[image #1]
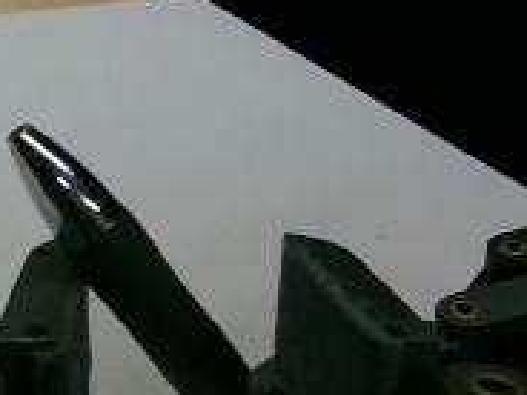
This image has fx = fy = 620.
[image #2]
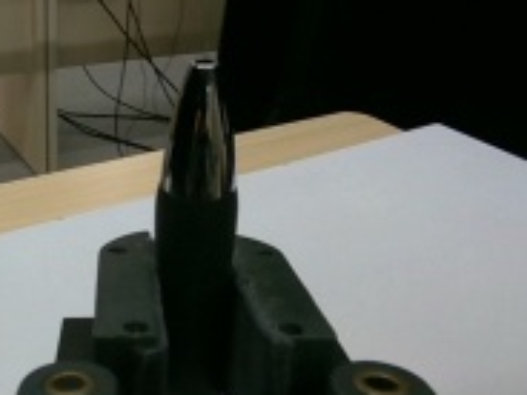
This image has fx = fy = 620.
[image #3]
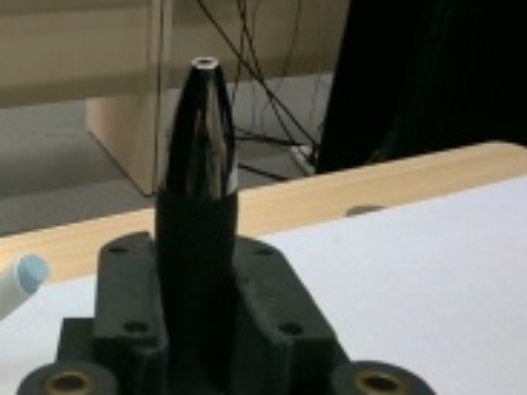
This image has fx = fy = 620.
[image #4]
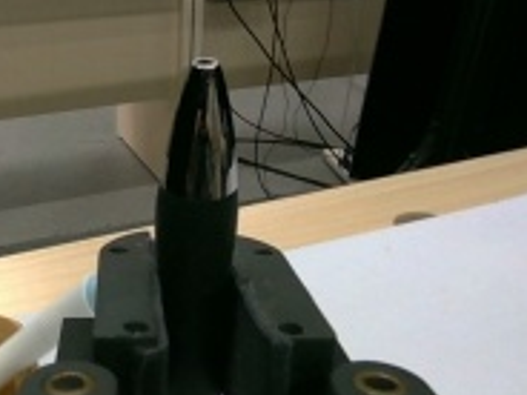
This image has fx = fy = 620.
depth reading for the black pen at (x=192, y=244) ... 9 centimeters
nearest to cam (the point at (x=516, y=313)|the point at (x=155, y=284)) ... The point at (x=155, y=284)
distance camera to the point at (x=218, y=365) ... 10 centimeters
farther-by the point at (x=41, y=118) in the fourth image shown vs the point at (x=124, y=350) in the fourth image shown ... 233 centimeters
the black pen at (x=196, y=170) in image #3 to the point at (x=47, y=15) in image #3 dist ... 154 centimeters
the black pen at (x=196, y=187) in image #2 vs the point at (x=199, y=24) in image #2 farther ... The point at (x=199, y=24) in image #2
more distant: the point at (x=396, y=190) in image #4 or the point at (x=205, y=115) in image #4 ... The point at (x=396, y=190) in image #4
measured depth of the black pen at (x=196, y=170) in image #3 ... 9 centimeters
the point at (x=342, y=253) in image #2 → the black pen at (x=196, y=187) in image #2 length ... 34 centimeters
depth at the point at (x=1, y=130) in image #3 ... 221 centimeters
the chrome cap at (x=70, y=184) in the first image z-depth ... 8 centimeters
